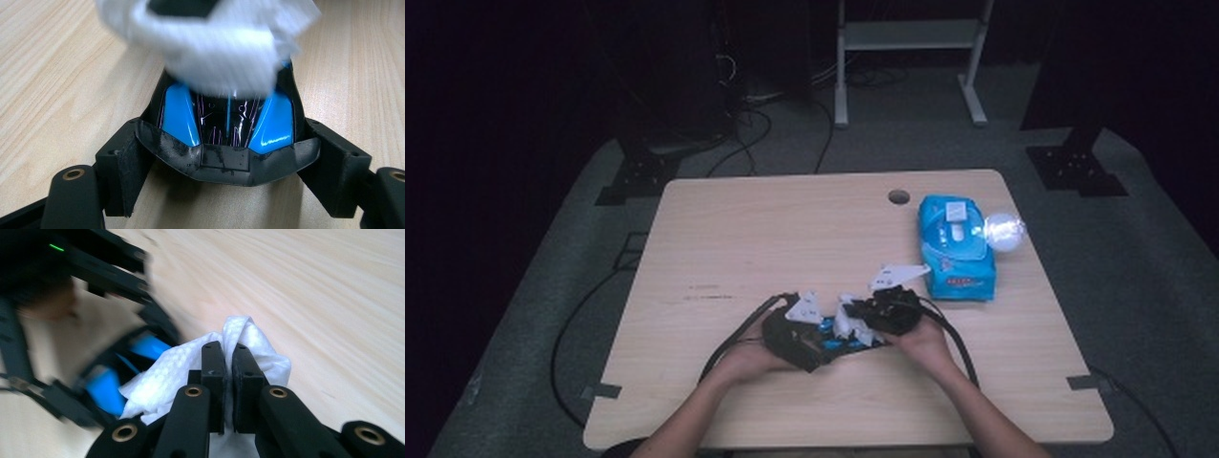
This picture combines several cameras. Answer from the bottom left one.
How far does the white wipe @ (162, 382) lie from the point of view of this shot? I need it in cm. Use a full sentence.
The camera sees the white wipe @ (162, 382) at a depth of 9.0 cm.
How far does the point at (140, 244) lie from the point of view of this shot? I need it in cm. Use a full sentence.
The camera sees the point at (140, 244) at a depth of 27.9 cm.
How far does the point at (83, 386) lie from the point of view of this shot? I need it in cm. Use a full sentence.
The camera sees the point at (83, 386) at a depth of 12.1 cm.
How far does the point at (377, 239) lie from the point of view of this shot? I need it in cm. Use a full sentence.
The camera sees the point at (377, 239) at a depth of 23.5 cm.
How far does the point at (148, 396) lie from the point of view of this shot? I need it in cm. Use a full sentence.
The camera sees the point at (148, 396) at a depth of 8.9 cm.
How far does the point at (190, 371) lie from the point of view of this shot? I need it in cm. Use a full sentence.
The camera sees the point at (190, 371) at a depth of 8.2 cm.
